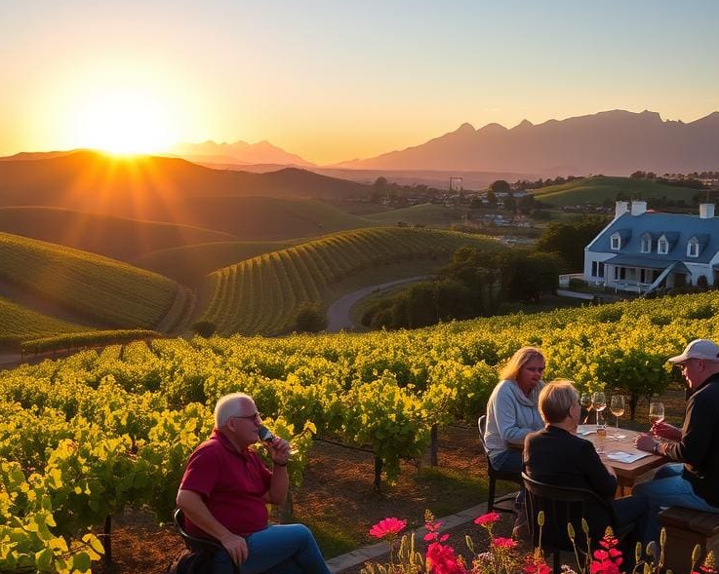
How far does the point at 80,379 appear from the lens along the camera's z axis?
1633cm

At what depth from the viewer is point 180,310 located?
68.7 metres

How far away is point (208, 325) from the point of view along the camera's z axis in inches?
2166

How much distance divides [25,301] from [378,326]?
33.2 meters

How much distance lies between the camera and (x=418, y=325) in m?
53.4

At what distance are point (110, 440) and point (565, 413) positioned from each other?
3848 millimetres

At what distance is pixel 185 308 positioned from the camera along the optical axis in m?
69.9

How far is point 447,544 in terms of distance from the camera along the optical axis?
6267 millimetres

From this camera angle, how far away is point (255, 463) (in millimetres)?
4574

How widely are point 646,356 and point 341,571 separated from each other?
19.8ft

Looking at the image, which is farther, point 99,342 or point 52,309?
point 52,309

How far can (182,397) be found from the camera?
12.7 metres

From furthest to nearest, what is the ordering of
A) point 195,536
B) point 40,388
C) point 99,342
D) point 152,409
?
point 99,342, point 40,388, point 152,409, point 195,536

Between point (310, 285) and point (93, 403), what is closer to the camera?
point (93, 403)

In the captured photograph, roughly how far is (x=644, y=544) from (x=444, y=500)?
2.68 metres

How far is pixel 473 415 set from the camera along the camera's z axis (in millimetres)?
9012

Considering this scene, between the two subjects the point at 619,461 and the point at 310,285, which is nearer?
the point at 619,461

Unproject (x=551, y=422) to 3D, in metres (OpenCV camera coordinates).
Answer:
(1.31, 0.93, 4.82)

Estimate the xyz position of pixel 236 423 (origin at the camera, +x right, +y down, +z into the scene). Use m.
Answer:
(-0.76, 0.85, 4.28)

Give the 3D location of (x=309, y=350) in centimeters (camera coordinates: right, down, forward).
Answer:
(-125, 158, 1723)

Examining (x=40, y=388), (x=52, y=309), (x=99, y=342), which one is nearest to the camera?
(x=40, y=388)

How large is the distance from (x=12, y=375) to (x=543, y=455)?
2426 centimetres

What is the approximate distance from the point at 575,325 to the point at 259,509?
1294 centimetres
